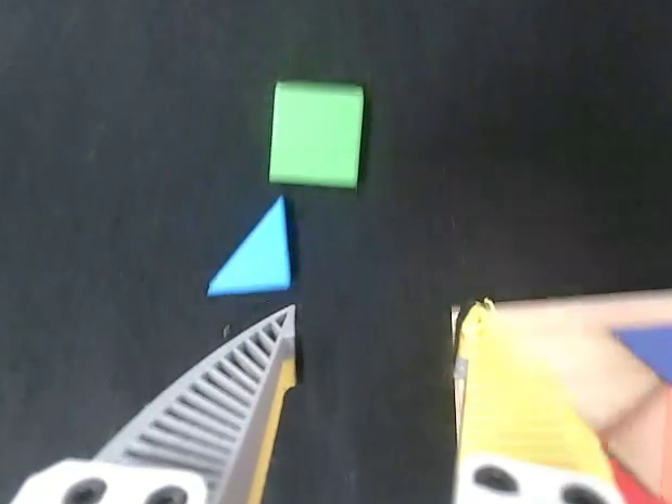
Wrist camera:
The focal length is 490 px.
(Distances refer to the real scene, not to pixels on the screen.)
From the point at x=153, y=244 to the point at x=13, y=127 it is 0.072 meters.
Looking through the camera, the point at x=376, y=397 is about 0.208 meters away.
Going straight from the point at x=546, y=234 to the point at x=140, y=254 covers 0.164 meters.
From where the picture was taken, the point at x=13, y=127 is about 0.194 meters away.
